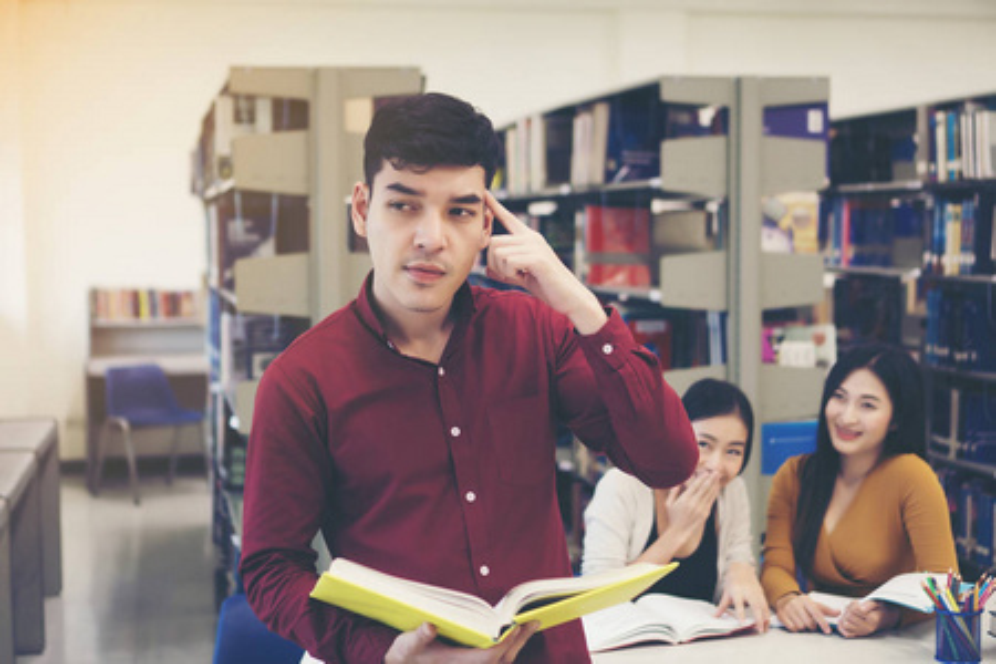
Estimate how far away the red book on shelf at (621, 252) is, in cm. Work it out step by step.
Opposite edges: (617, 206), (617, 287)
Real size ~ 31.3 cm
Apparent size = 287 - 206 = 81 px
Focal length ~ 1090 px
Distance from the camera = focal length * real size / apparent size = 1090 * 31.3 / 81 = 421.2 cm
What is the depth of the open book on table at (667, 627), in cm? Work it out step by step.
Opposite edges: (585, 636), (752, 619)
Real size ~ 29.9 cm
Apparent size = sqrt((752 - 585)**2 + (636 - 619)**2) = 168 px
Distance from the camera = focal length * real size / apparent size = 1090 * 29.9 / 168 = 194.0 cm
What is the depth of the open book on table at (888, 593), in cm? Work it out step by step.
Opposite edges: (806, 594), (947, 576)
Real size ~ 25.1 cm
Apparent size = sqrt((947 - 806)**2 + (594 - 576)**2) = 142 px
Distance from the camera = focal length * real size / apparent size = 1090 * 25.1 / 142 = 192.7 cm
